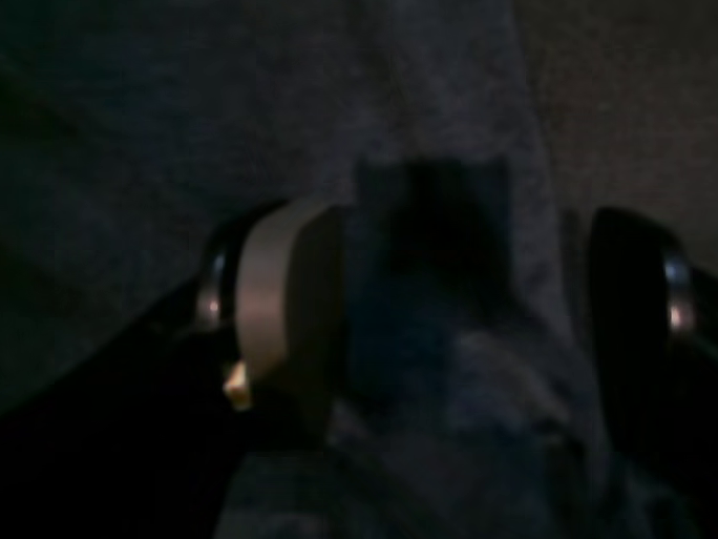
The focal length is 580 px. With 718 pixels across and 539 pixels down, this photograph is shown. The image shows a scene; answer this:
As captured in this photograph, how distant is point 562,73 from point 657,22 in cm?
2.4

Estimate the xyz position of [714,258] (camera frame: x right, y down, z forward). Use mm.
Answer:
(88, -3, 130)

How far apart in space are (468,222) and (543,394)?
1.87 inches

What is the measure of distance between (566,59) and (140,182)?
3.99 inches

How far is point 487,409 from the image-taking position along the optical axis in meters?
0.144

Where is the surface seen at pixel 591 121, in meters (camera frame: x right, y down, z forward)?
(0.054, -0.034, 0.128)

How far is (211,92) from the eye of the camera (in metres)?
0.137

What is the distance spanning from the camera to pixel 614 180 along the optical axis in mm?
130

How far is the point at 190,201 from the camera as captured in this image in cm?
14.3

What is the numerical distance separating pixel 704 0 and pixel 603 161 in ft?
0.133

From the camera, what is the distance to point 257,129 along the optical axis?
13.8cm

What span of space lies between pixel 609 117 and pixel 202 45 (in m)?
0.092

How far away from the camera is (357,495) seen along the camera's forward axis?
0.153 m

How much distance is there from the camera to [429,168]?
135 mm

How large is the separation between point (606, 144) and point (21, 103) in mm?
132

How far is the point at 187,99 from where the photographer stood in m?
0.138

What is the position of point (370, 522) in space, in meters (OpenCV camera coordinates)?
(0.003, 0.068, 0.153)

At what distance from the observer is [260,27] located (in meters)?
0.133
